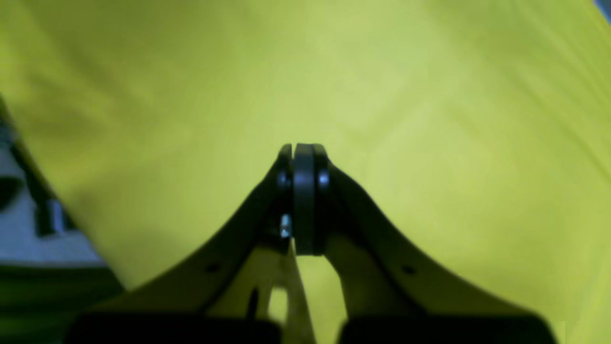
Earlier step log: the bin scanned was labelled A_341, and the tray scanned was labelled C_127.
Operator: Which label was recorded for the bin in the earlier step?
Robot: A_341
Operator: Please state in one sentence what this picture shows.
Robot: The picture is a blurry view of a dark gripper positioned over a broad, empty yellow-green surface.
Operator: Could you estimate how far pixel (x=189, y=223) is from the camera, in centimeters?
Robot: 18.5 centimeters
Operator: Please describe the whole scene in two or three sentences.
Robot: A smooth yellow-green surface fills most of the view, with a black gripper reaching in from the bottom edge. Beyond the surface on the left are blurred grey, dark and green areas, and a small bluish patch appears in the top right corner. No distinct object can be seen resting on the surface.
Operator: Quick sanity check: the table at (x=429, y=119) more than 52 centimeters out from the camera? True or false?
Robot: False
